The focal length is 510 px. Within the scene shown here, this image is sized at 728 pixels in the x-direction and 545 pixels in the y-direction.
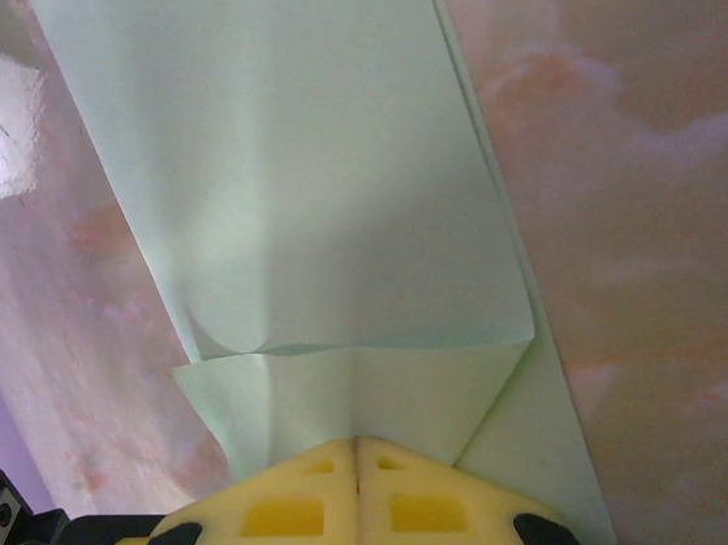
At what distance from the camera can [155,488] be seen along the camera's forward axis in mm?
218

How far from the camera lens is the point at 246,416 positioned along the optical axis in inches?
4.72

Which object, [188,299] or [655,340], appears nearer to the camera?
[655,340]

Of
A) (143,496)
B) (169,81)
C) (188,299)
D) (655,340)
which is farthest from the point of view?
(143,496)

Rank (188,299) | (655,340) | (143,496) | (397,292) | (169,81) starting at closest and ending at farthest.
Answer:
(655,340), (397,292), (169,81), (188,299), (143,496)

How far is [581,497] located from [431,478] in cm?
2.0

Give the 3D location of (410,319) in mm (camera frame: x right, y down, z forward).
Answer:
(7, 7, 74)

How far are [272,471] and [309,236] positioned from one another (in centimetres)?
3.7

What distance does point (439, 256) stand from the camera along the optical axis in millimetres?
66

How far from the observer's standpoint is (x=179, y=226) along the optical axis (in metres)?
0.11

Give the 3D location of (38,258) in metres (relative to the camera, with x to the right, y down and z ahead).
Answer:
(-0.142, -0.006, 0.214)

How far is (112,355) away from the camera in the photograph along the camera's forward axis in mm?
188

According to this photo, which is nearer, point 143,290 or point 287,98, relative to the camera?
point 287,98

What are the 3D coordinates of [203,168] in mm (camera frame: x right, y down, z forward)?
(-31, -20, 97)

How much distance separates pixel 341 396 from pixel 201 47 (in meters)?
0.07

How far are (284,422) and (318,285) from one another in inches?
1.53

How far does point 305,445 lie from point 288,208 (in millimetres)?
52

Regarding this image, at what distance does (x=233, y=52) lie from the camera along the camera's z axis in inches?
3.11

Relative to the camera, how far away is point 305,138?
75mm

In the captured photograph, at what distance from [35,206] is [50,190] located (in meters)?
0.03

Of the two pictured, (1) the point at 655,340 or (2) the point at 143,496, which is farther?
(2) the point at 143,496

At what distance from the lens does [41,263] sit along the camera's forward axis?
0.700 ft

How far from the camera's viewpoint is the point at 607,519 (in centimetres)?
6.4
